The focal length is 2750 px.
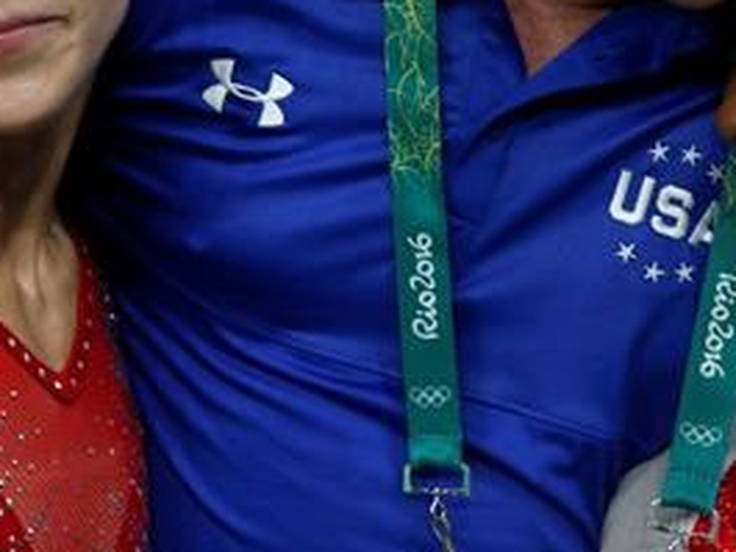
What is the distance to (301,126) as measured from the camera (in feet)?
7.99

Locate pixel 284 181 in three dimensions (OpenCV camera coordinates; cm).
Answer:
(-7, -8, 242)

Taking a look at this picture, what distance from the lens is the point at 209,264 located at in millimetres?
2441

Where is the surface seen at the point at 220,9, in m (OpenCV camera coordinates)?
(-0.13, -0.24, 2.47)

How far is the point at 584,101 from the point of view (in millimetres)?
2427

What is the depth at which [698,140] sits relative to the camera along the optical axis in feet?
7.90

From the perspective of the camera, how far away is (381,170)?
2406 millimetres

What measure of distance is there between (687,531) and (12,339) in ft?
1.93

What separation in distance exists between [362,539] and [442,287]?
8.9 inches

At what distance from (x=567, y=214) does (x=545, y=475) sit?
0.23m

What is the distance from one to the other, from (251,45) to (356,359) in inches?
11.9

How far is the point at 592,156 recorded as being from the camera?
2397 mm

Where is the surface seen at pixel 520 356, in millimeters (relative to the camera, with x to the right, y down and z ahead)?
(132, 70, 2372)

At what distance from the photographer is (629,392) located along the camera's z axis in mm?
2376

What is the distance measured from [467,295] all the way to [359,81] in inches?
8.4

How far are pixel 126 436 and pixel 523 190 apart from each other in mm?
402

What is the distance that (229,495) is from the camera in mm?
2391

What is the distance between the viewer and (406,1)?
2402 millimetres
